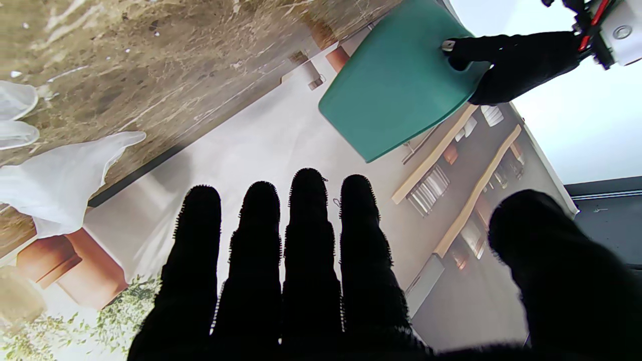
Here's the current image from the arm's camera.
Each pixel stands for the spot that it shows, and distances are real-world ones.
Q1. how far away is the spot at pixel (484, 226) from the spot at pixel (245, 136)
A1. It comes to 79.1 cm.

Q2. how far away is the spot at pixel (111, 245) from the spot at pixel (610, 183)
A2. It comes to 346.6 cm.

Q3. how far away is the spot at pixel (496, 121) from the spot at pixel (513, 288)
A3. It comes to 59.5 cm.

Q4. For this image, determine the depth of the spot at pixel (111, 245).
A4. Roughly 49.4 cm.

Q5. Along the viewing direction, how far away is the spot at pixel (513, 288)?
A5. Estimated at 87.8 cm.

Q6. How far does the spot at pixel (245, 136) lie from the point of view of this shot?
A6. Roughly 63.8 cm.

